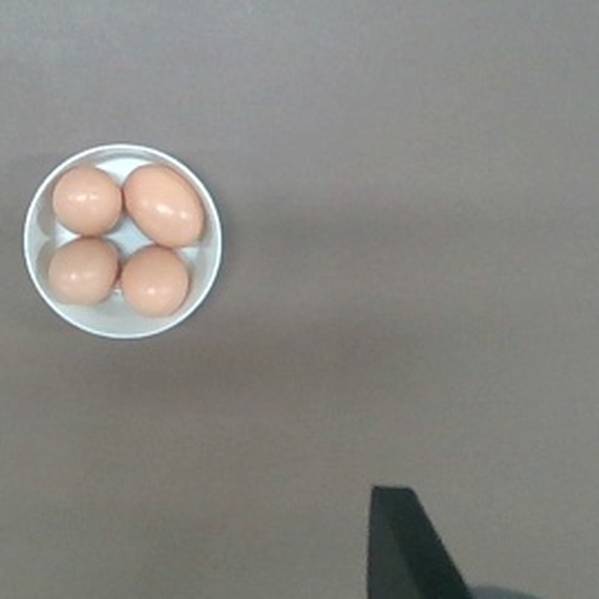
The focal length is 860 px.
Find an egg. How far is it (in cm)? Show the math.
Position in the image: (160, 197)
Edge pixels: (131, 173), (198, 240)
Apparent size = sqrt((198 - 131)^2 + (240 - 173)^2) = 95 px
Real size: about 5.8 cm
Depth = focal length * real size / apparent size = 860 * 5.8 / 95 = 52.5 cm
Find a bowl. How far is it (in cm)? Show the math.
Position in the image: (111, 319)
Edge pixels: (25, 240), (219, 240)
Apparent size = 219 - 25 = 194 px
Real size: about 12.0 cm
Depth = focal length * real size / apparent size = 860 * 12.0 / 194 = 53.2 cm
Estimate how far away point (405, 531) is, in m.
0.13
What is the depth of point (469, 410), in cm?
57.7
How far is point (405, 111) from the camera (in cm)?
54.8
